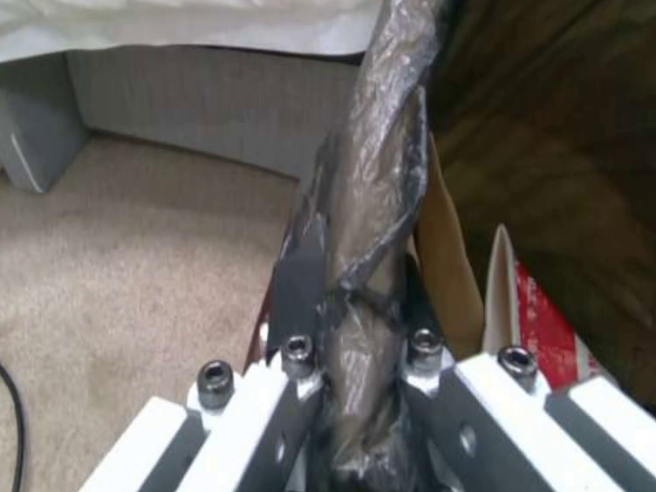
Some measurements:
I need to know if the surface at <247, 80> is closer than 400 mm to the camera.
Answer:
no
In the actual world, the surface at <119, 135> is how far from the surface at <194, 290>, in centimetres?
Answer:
30.8 cm
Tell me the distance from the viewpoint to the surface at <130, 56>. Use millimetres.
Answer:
592 mm
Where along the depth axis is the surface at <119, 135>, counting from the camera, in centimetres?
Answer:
69.5 cm
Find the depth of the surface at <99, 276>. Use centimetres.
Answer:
53.3 cm
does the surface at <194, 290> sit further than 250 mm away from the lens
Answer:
yes
